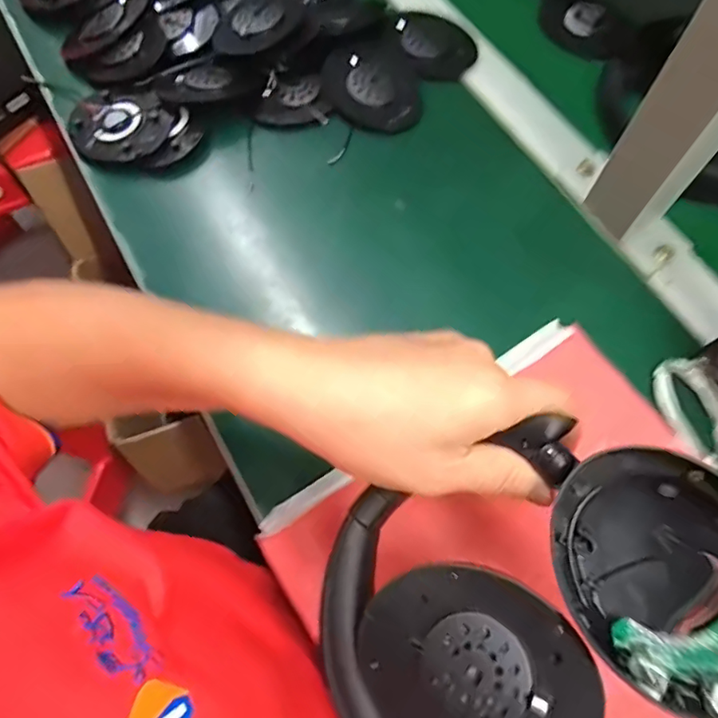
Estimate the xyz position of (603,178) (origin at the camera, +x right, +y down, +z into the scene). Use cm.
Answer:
(16.2, -12.0, 35.2)

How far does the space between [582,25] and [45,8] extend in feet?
1.50

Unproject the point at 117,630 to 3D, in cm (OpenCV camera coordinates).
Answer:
(-8.9, 10.0, 19.5)

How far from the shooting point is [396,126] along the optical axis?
407mm

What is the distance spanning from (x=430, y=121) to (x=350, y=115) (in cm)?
6.2

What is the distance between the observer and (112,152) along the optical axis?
38.7 centimetres

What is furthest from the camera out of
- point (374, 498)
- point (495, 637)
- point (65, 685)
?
point (374, 498)

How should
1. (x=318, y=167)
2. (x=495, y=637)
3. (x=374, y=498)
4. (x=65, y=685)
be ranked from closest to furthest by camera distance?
(x=65, y=685)
(x=495, y=637)
(x=374, y=498)
(x=318, y=167)

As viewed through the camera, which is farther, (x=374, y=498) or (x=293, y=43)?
(x=293, y=43)

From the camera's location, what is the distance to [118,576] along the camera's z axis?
0.731 ft

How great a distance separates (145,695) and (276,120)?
377 millimetres

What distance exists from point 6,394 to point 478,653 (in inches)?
9.02

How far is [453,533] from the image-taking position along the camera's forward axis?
11.81 inches

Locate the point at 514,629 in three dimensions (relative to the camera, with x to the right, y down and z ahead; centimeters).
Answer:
(6.2, 10.7, 21.1)

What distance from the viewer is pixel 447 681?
0.20 metres

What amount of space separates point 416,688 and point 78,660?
12.3 centimetres

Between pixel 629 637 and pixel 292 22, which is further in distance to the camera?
pixel 292 22

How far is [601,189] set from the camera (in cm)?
35.7

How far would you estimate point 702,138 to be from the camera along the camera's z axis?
0.29 m

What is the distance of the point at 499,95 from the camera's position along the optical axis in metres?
0.42

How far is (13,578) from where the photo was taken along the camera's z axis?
0.18 meters

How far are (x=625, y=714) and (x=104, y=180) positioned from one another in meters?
0.48

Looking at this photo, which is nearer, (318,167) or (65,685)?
(65,685)
